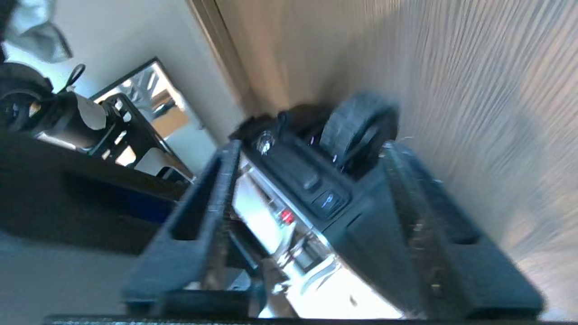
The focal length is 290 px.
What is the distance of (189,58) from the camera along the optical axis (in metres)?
0.873

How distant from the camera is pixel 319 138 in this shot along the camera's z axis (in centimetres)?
46.4

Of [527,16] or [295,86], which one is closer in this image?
[527,16]

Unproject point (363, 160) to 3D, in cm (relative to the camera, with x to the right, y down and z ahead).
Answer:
(11.4, -0.5, 44.9)

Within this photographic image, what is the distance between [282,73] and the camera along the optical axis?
76.6 centimetres

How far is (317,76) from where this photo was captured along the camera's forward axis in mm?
624

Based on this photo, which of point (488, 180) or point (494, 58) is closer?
point (494, 58)

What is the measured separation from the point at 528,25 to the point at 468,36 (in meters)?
0.055

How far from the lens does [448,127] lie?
408mm

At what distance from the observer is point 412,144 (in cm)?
49.8

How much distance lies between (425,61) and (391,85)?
0.083m

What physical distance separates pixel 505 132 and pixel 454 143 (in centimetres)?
8.0

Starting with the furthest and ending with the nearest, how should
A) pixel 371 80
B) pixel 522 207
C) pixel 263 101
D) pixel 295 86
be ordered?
pixel 263 101 > pixel 295 86 > pixel 371 80 > pixel 522 207

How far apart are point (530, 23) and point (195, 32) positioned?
0.805 m

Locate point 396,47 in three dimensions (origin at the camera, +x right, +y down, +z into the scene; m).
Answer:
(0.146, -0.159, 0.394)

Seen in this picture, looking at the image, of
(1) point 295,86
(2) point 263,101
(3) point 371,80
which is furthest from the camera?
(2) point 263,101

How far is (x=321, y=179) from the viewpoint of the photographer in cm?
39.0

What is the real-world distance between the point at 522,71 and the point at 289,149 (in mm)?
280

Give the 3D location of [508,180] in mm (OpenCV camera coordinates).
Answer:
(287, 22, 378)

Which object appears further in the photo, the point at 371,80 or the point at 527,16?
the point at 371,80

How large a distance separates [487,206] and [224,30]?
804mm

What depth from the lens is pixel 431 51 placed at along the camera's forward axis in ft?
1.156

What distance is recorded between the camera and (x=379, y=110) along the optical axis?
425mm
